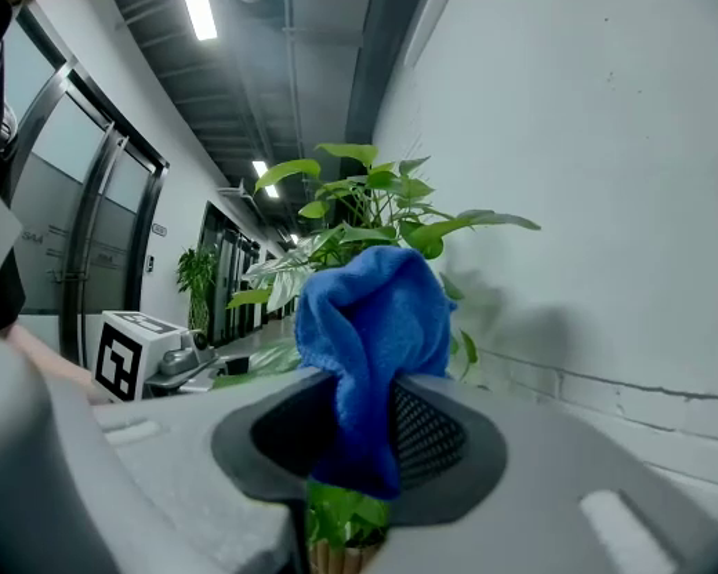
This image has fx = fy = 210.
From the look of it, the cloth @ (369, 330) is 9.9 cm from the camera.
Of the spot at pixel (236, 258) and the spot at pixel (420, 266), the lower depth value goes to the spot at pixel (420, 266).
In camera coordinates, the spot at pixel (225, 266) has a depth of 375.3 cm.
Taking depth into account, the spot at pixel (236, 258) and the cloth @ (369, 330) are 487.0 cm apart.
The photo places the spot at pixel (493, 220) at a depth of 27.7 cm.
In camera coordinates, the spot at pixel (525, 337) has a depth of 40.2 cm.
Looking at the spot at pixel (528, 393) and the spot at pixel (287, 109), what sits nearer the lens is the spot at pixel (528, 393).
